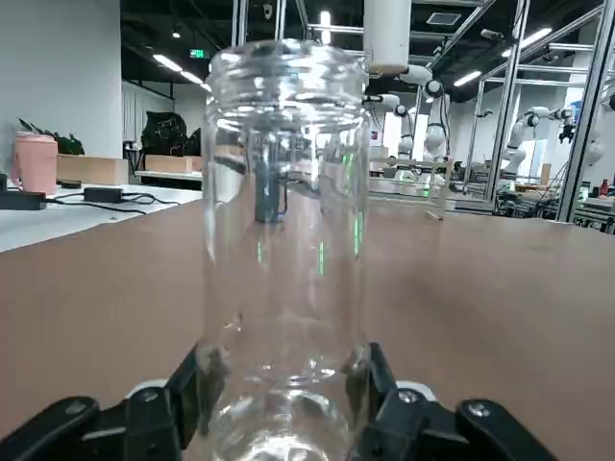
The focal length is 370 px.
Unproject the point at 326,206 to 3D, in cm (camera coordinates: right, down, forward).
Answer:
(0.5, -0.8, 10.2)

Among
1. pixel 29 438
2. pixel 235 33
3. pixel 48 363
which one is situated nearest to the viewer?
pixel 29 438

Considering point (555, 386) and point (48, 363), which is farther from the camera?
point (555, 386)

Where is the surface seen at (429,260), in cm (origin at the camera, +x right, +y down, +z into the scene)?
(18.5, 3.9, 57.5)

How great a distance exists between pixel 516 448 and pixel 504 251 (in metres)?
0.697

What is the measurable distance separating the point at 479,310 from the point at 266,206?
1.150 ft

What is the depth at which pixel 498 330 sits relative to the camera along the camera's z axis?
1.103 feet

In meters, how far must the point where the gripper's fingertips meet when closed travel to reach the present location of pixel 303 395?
0.049

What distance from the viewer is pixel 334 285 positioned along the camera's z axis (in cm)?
10.6

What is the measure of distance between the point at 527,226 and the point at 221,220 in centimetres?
118.7

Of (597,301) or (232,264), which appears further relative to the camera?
(597,301)

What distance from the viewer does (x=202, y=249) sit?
532mm

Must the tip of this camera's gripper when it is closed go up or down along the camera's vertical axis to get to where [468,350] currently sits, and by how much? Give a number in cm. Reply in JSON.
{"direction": "down", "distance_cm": 4.1}

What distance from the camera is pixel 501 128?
212.7cm

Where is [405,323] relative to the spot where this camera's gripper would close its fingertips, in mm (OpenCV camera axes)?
(96, 29, 182)

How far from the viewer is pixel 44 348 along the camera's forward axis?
0.246 m

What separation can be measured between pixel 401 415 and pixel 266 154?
76 millimetres

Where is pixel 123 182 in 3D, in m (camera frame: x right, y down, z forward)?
(-0.691, -0.197, 1.381)

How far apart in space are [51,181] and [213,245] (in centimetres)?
111.7

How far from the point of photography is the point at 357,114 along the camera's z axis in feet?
0.326

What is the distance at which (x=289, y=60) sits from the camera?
0.092m

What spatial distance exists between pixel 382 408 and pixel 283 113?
0.269 ft

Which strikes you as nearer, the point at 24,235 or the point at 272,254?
the point at 272,254

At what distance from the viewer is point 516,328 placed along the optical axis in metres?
0.344

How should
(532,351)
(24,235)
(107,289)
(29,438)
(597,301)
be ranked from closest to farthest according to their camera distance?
(29,438) → (532,351) → (107,289) → (597,301) → (24,235)

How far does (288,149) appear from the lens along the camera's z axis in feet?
0.320

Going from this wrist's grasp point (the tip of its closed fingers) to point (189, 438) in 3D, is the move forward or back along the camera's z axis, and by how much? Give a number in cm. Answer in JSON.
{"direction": "back", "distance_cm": 3.9}
